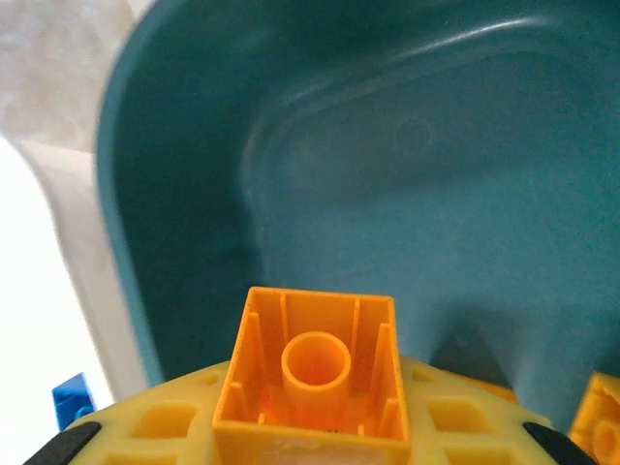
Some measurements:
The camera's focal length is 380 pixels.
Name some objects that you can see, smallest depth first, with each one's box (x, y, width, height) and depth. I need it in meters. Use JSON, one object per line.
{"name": "teal plastic bin", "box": [98, 0, 522, 429], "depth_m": 0.135}
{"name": "blue toy brick", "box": [52, 373, 44, 58], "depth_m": 0.171}

